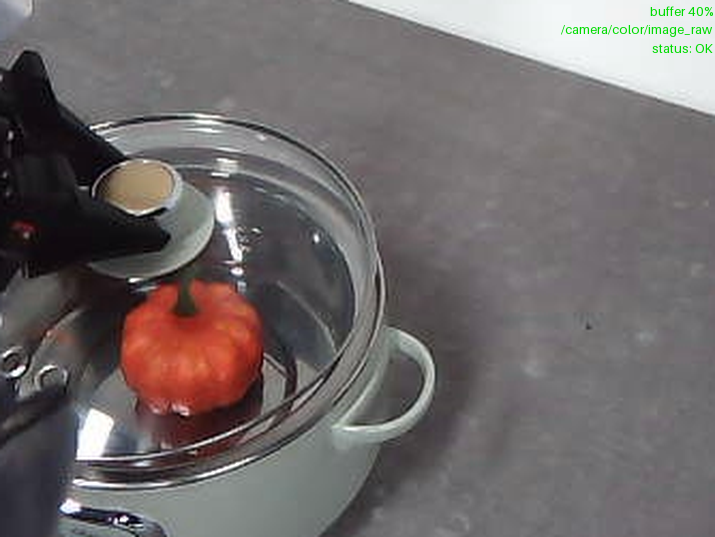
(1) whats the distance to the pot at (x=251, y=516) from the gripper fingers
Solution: ~37.7 cm
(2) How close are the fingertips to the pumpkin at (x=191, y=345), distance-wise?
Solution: ~42.6 cm
